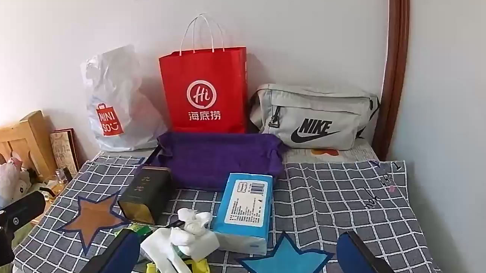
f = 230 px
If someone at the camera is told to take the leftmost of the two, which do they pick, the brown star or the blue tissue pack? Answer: the brown star
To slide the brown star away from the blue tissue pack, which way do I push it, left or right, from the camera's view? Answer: left
